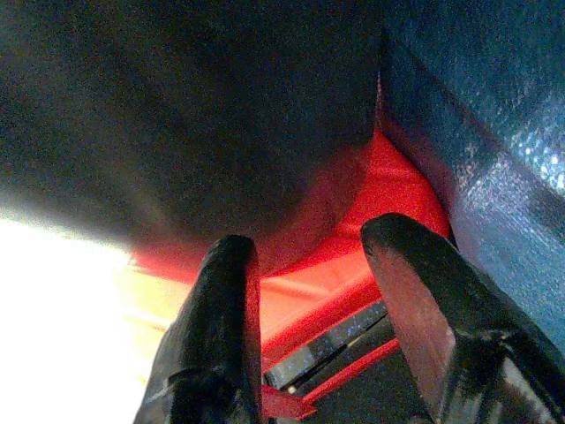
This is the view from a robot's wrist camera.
- Camera distance of point (412, 237), in centimetres? Tell me briefly.
- The depth is 8.1 cm.
- does point (557, 185) sit closer to the lens than point (446, 296) does
- no
- What distance separates point (431, 263) from the camera, in centimetres? Tell me briefly.
- That's 7.1 cm.
- Say how far point (199, 292) is from point (228, 276). (in centimetres) Tell me briefly.
- The distance is about 0.7 cm.
- Based on this photo, what's the distance between point (446, 296) and point (557, 185), in centimetres? Tell me briefly.
- Approximately 12.5 cm.
